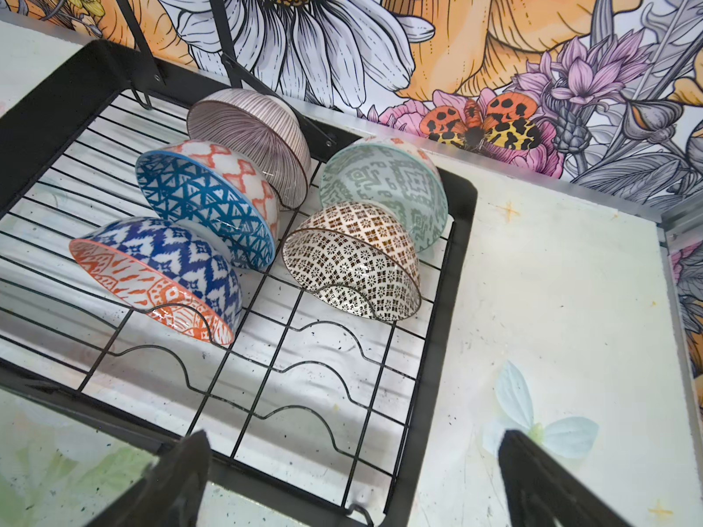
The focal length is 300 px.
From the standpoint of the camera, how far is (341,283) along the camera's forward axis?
0.280 metres

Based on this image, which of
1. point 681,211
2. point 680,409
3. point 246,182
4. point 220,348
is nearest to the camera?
point 246,182

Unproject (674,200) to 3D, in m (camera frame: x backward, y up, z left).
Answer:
(-0.403, 0.081, -0.444)

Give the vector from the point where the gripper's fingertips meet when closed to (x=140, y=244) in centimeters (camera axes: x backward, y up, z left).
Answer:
(-8.4, 6.5, 12.4)

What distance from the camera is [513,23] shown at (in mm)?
295

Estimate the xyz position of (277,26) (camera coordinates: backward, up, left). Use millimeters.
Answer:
(-356, 254, 85)

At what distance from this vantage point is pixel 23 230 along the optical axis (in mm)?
291

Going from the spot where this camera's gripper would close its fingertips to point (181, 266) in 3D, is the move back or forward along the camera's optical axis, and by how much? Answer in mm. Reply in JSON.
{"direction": "forward", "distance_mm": 89}

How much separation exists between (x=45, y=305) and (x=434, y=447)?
368mm

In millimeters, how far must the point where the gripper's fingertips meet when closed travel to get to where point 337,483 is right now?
185

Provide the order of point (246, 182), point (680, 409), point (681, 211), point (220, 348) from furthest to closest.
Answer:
point (681, 211) > point (680, 409) > point (220, 348) > point (246, 182)

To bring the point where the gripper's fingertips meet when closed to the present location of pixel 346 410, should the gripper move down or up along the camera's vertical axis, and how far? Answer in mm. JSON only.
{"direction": "down", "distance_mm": 68}

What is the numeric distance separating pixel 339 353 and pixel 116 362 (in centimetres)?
19.3

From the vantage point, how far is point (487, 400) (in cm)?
27.5

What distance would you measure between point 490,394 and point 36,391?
1.158 feet

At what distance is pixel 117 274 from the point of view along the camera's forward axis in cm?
23.5

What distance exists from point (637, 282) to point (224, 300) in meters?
0.452

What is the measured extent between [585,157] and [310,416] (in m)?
0.446

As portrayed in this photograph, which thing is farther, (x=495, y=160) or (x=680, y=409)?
(x=495, y=160)

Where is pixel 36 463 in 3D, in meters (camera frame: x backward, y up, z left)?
(-0.223, -0.144, 0.243)

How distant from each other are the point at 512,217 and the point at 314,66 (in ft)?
0.997

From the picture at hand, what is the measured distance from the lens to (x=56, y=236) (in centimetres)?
29.3

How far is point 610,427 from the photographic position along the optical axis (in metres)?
0.277

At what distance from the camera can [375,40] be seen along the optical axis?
0.340m

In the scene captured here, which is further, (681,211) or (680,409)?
(681,211)

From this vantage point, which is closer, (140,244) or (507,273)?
(140,244)

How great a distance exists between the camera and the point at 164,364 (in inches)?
10.17
